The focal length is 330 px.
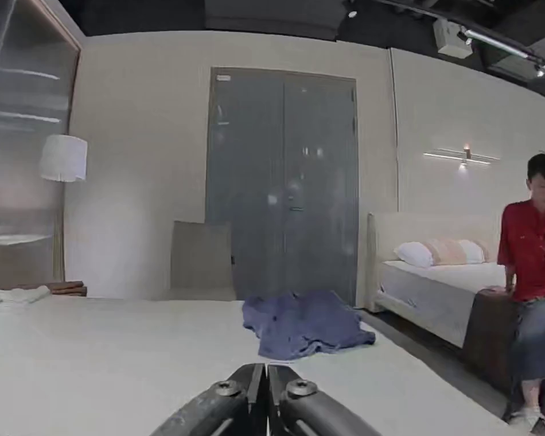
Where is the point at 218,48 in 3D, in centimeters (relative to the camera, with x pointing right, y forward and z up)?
(-52.4, 293.5, 168.2)

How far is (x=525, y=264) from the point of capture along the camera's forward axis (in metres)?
1.227

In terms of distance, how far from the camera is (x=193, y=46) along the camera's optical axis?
289.8 cm

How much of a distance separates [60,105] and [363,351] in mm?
3159

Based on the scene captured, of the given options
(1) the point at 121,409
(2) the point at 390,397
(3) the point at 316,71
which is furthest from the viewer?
(3) the point at 316,71

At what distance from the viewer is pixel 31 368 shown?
545 mm

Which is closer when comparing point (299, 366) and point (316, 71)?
point (299, 366)

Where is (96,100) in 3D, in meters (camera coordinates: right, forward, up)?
(-1.697, 2.740, 1.153)

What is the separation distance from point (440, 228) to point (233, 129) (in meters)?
2.231

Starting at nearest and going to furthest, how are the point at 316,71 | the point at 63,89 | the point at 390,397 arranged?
1. the point at 390,397
2. the point at 63,89
3. the point at 316,71

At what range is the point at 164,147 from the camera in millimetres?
2836

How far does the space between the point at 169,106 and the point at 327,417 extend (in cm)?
314.6

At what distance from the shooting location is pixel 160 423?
0.438 m

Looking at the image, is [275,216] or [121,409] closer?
[121,409]

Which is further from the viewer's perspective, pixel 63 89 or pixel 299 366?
pixel 63 89

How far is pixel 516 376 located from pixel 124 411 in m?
1.456

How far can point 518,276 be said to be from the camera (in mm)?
1277

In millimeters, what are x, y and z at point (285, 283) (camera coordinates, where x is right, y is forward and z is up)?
(127, 3005, -608)

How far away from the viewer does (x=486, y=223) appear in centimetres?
307.4

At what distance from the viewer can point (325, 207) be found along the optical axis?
3.070 m

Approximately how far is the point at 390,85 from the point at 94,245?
11.110 feet

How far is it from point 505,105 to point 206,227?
405.3 cm

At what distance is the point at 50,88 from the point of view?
90.68 inches
